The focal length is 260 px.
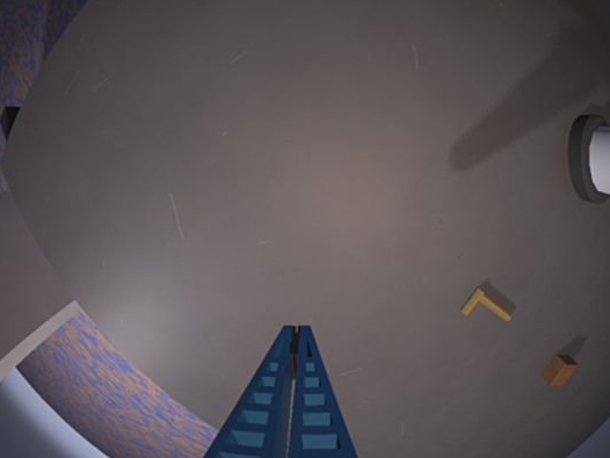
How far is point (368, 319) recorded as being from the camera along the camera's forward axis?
192 millimetres

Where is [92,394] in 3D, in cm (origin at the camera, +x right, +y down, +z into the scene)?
(-196.8, 145.5, 150.2)

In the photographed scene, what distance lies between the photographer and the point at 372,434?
23.3 cm

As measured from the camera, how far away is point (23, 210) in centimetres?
17.7

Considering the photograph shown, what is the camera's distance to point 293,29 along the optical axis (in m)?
0.14

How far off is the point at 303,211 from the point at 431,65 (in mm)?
139

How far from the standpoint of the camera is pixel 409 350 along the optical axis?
0.20m

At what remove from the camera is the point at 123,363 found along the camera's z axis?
1341mm

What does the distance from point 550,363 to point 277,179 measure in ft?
1.33

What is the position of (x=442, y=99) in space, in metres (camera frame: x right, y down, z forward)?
(0.093, -0.091, 0.150)

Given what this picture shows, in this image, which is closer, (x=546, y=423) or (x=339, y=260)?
(x=339, y=260)

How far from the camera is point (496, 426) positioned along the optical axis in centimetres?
24.2

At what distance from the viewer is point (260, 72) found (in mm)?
151

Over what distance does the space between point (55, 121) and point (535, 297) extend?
49.6 cm

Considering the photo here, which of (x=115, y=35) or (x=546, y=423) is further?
(x=546, y=423)

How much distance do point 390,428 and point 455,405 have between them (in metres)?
0.08
